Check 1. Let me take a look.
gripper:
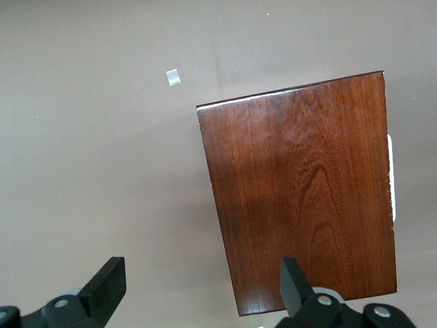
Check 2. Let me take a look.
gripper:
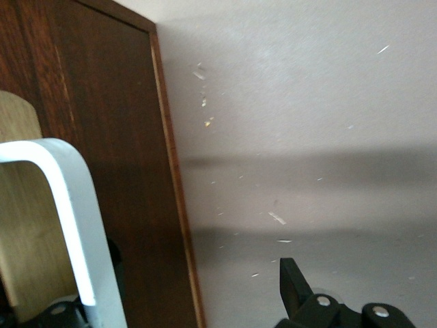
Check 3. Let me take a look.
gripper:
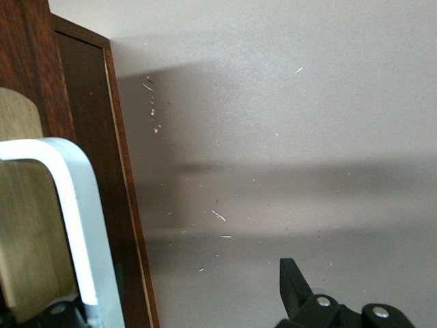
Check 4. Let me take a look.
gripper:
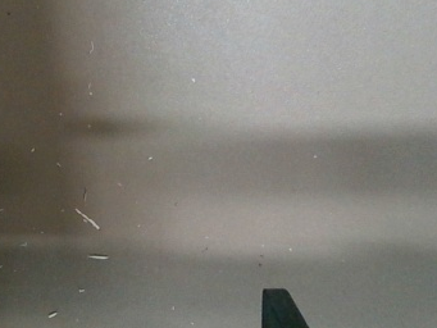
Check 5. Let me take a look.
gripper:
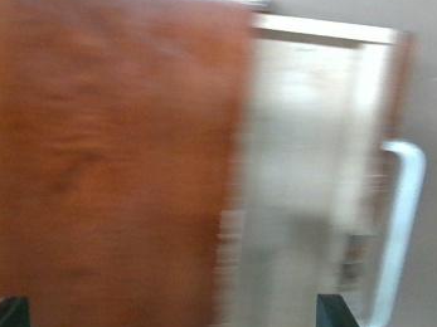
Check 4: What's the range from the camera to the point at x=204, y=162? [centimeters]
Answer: ~25.9 cm.
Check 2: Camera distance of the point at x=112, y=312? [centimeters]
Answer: ~11.9 cm.
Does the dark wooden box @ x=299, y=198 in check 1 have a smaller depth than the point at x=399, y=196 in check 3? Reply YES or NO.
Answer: NO.
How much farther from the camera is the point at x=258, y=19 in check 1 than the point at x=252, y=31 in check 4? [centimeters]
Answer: 29.5 cm.
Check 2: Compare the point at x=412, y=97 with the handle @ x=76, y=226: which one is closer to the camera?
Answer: The handle @ x=76, y=226.
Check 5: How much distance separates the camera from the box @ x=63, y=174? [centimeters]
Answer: ~33.6 cm.
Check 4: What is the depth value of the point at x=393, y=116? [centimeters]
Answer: ~24.3 cm.
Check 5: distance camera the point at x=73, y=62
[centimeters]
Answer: ~31.1 cm.
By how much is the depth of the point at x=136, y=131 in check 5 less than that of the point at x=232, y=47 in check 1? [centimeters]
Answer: 22.8 cm.
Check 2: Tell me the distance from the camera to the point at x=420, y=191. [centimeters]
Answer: ~19.4 cm.
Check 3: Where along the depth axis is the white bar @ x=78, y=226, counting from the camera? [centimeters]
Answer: ~9.8 cm.
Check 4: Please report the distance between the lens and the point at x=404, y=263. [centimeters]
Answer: ~26.0 cm.
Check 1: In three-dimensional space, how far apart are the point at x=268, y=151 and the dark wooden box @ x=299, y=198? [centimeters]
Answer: ~8.5 cm.
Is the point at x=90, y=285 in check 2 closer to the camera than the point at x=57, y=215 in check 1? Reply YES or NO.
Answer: YES.
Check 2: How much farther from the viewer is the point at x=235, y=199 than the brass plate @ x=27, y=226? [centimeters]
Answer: ~13.1 cm.
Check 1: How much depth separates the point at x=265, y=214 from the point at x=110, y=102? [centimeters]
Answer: ~18.3 cm.
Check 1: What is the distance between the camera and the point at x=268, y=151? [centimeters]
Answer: ~37.5 cm.
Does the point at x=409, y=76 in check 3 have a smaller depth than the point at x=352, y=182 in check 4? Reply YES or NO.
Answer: YES.
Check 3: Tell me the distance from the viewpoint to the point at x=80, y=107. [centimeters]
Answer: ~22.1 cm.
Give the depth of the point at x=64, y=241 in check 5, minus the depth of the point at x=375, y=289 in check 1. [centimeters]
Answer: -6.4 cm.
